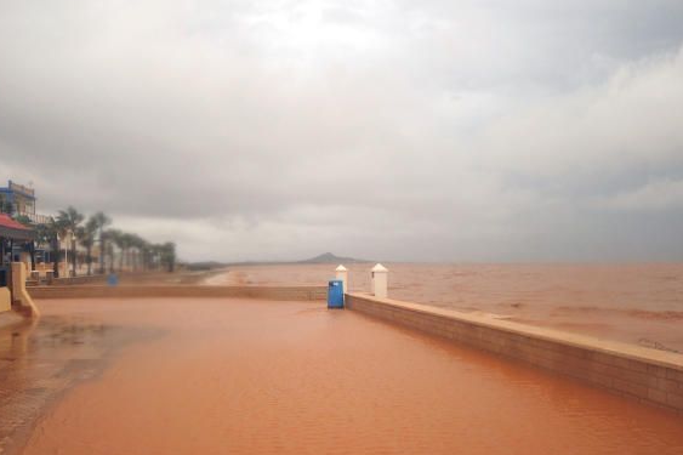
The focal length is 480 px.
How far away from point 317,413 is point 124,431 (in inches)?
88.1

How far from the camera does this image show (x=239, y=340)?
1146 centimetres

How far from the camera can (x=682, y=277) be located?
5765 cm

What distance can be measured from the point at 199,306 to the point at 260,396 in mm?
14854

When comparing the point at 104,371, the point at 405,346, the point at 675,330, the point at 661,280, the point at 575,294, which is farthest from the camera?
the point at 661,280

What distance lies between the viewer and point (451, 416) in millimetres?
5641

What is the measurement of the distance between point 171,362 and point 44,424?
11.5 feet

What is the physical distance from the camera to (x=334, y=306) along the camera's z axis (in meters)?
19.2

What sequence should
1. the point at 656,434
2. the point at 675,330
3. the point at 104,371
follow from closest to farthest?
the point at 656,434 → the point at 104,371 → the point at 675,330

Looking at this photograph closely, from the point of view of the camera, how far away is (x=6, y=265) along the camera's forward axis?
16648 millimetres

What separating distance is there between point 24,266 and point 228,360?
514 inches

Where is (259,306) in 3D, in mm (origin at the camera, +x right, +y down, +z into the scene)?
(-3587, 3513, 20360)

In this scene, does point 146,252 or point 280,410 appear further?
point 146,252

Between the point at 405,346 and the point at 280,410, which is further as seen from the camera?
the point at 405,346

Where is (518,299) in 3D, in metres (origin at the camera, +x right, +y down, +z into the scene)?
(10.81, 4.62, 29.89)

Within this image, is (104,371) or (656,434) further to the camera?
(104,371)

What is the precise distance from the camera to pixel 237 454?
4.51 meters

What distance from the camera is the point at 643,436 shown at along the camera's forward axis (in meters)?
4.90

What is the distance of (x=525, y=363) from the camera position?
27.3 ft

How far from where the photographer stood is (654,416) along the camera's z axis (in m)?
5.48

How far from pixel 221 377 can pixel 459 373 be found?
3912 mm

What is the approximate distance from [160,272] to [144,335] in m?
69.3

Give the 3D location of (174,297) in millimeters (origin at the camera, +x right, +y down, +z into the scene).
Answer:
(-8778, 3815, 24563)
